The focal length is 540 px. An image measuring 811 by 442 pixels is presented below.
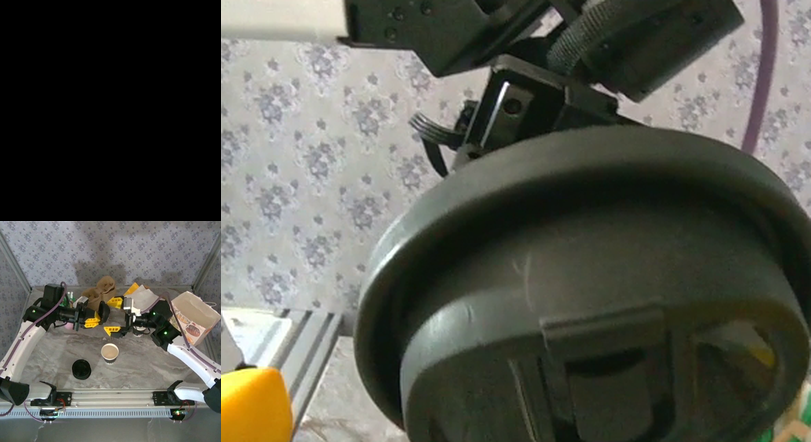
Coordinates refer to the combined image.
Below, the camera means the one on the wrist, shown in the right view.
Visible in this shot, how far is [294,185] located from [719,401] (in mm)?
694

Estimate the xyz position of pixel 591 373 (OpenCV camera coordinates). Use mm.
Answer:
(11, 23, 81)

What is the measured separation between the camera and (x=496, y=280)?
0.078 metres

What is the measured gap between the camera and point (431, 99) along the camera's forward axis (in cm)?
66.3

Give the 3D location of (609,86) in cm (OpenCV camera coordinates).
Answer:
(4.0, -5.8, 22.5)

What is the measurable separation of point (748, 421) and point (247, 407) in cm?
8.6

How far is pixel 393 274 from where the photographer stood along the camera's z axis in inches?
3.34

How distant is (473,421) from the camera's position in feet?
0.300

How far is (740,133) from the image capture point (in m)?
0.695

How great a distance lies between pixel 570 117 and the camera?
0.528 ft

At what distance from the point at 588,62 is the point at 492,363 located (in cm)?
16.9

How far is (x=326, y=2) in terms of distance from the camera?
0.247m

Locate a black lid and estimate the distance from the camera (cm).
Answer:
(590, 313), 7.0 cm

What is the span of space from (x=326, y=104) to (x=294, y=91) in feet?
0.128

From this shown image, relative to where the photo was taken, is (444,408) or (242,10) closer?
(444,408)

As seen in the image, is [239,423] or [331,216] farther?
[331,216]

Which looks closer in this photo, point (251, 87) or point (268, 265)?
point (251, 87)

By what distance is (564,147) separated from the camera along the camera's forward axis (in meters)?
0.079
